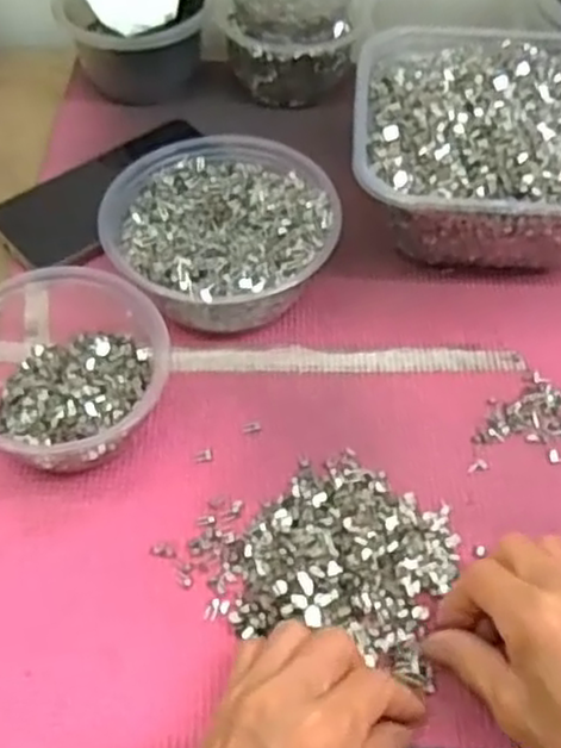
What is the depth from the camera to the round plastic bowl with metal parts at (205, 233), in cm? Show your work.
Opposite edges: (97, 227), (342, 227)
Real size across the line of sight: about 15.1 cm
Size in pixels = 342 - 97 = 245 px
Focal length: about 840 px
Depth = focal length * real size / size in pixels = 840 * 15.1 / 245 = 51.8 cm
